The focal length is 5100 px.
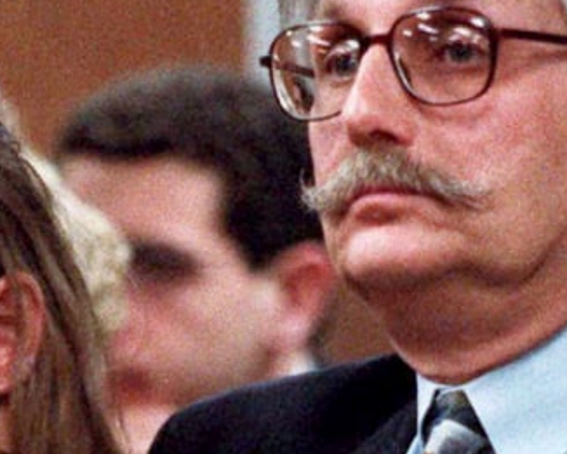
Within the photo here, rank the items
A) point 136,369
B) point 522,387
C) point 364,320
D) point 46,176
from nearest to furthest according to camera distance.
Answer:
1. point 522,387
2. point 46,176
3. point 136,369
4. point 364,320

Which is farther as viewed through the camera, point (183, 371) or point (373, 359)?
point (183, 371)

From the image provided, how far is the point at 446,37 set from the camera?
14.0 ft

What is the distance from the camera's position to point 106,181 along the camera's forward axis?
736 cm

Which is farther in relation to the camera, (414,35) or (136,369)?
(136,369)

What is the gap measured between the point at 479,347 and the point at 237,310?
292 centimetres

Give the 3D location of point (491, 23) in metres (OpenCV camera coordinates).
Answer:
(0.17, -0.17, 4.28)

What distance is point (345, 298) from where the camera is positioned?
873 centimetres

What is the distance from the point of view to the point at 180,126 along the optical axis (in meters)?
7.33

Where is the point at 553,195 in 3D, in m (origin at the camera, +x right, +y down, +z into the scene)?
(0.23, -0.03, 4.27)

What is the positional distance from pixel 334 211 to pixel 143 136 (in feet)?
9.81

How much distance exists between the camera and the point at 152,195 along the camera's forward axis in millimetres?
7308

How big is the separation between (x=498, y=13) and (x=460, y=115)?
10cm

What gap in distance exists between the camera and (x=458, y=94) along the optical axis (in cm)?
427

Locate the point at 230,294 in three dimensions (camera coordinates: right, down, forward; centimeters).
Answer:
(-8, 10, 723)

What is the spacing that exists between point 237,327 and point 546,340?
9.59 feet

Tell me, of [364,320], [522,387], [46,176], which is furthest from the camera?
[364,320]

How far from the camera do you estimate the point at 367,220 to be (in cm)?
427

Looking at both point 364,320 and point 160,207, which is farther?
point 364,320

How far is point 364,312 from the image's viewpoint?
883cm

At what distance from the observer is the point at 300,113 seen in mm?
4571

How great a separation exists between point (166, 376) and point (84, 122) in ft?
1.75

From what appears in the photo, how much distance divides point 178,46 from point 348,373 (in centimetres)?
456
